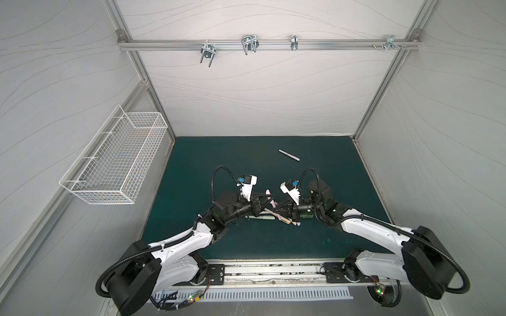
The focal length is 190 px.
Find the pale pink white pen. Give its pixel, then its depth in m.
(290, 154), 1.150 m
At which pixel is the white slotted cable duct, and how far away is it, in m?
(287, 293), 0.719 m
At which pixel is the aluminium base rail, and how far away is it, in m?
(246, 275), 0.763 m
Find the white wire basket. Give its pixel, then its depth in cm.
(116, 160), 71.3 cm
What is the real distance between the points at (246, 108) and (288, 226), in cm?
67.2
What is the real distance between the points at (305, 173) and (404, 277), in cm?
36.8
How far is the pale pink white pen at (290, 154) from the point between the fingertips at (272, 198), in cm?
45.8
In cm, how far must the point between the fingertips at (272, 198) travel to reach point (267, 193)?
3.3
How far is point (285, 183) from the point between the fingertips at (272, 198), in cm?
8.5
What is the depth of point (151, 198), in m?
1.016
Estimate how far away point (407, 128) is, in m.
0.869
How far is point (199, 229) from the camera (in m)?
0.573
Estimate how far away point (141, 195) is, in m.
0.640
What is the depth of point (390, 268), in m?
0.530
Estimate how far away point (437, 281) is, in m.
0.413
